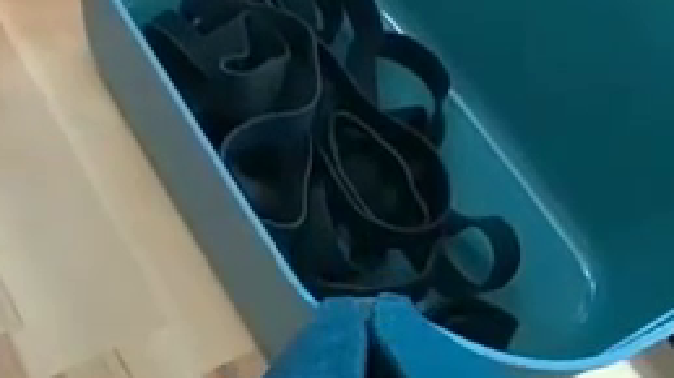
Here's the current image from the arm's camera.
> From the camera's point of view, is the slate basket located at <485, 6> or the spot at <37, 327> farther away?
The more distant is the slate basket located at <485, 6>.
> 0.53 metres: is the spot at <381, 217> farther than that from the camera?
No.
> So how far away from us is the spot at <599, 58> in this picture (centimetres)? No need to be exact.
Estimated at 35 centimetres.
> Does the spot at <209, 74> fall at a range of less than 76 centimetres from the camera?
Yes.
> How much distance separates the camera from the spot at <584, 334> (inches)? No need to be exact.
Around 13 inches.
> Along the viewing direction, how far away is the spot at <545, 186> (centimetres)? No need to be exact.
Its depth is about 38 centimetres.
